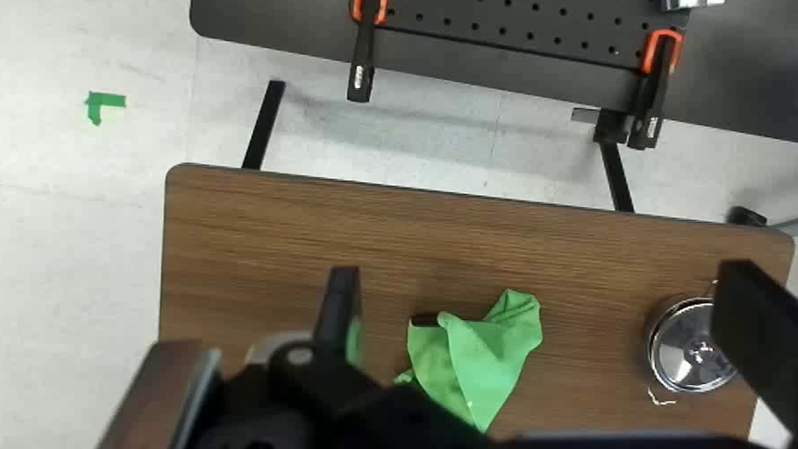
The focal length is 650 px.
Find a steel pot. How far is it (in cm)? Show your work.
Position in the image: (688, 349)
Opposite edges: (670, 305), (701, 393)
Apparent span = √((701 − 670)² + (393 − 305)²) = 93 px
Actual span ≈ 10.1 cm
Distance = focal length × actual span ÷ apparent span = 650 × 10.1 ÷ 93 = 70.6 cm
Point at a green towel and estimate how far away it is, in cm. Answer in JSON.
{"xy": [489, 354], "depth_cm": 64.5}
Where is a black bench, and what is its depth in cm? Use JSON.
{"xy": [761, 63], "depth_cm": 62.6}
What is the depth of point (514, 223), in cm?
64.7
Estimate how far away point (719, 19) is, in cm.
61.7
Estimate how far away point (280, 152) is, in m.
1.380
